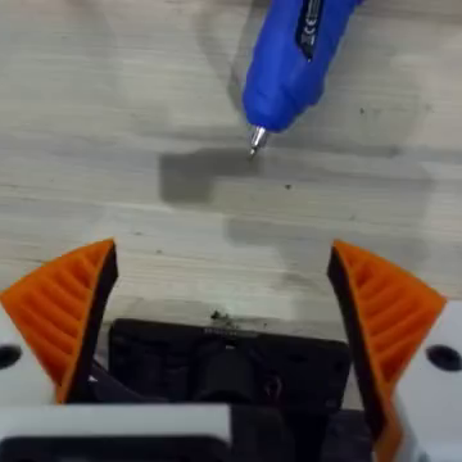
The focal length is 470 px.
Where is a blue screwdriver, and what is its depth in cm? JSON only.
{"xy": [293, 58], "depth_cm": 27.0}
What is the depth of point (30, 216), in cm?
36.5
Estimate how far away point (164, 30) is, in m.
0.31
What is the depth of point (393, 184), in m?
0.34
